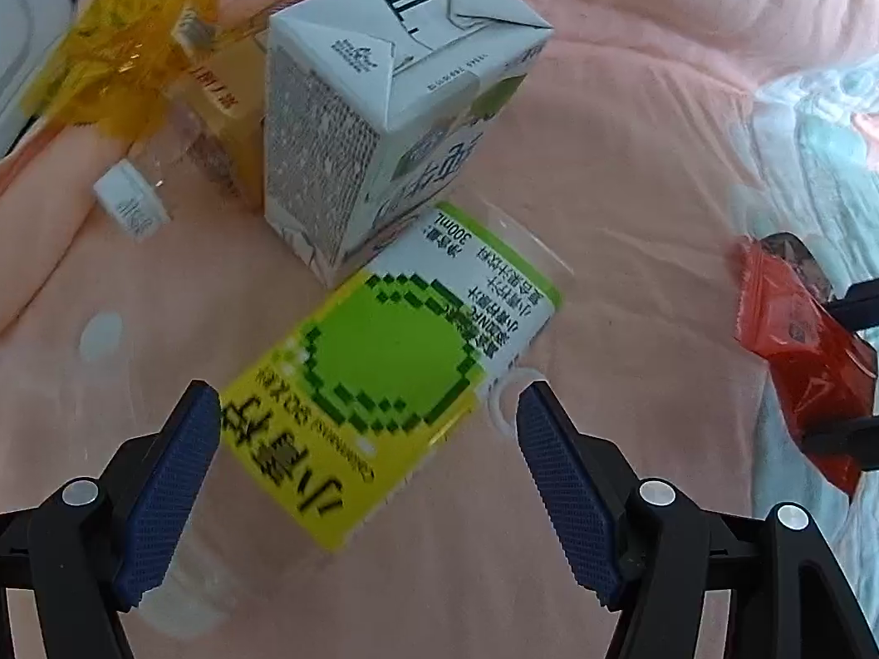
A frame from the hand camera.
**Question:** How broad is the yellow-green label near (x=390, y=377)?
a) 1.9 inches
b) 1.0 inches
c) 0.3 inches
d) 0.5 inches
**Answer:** a

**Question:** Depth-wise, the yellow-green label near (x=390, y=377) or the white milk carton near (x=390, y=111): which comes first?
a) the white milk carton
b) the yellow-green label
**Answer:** a

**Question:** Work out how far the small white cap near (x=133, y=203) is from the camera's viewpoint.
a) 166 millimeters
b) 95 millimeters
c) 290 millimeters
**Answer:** a

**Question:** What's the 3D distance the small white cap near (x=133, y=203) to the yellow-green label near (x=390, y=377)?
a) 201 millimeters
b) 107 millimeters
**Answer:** b

